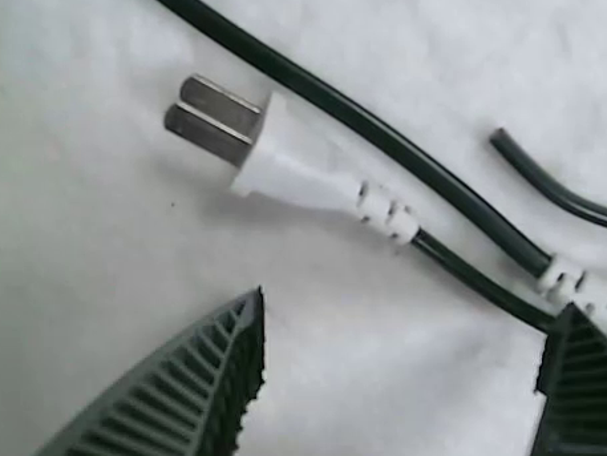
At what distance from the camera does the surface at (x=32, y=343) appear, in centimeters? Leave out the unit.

14.7

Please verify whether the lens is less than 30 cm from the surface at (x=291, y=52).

Yes.

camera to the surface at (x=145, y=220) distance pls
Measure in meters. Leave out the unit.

0.134

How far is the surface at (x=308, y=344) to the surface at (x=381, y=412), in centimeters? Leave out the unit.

2.4

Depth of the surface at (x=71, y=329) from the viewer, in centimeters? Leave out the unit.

14.4

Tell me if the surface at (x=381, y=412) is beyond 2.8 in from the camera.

Yes.

